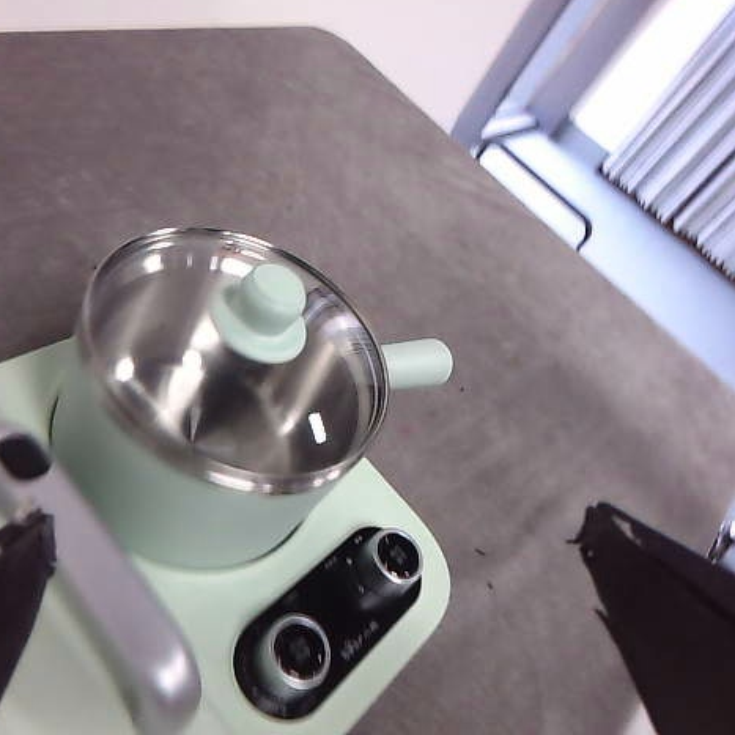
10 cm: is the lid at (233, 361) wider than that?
yes
